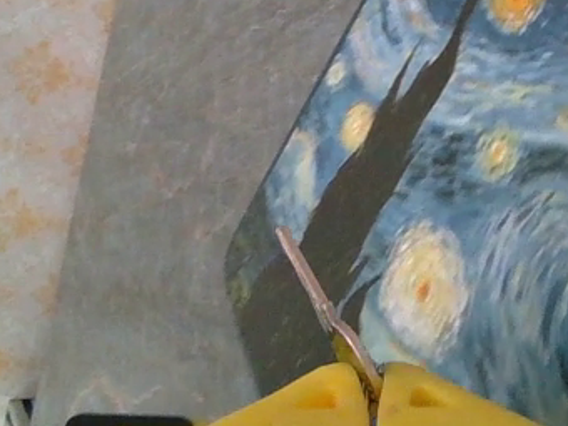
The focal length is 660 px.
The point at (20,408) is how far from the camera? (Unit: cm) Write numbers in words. sixty-nine centimetres
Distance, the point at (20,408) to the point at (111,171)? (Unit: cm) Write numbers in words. thirty centimetres
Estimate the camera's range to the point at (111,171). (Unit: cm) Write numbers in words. fifty-two centimetres
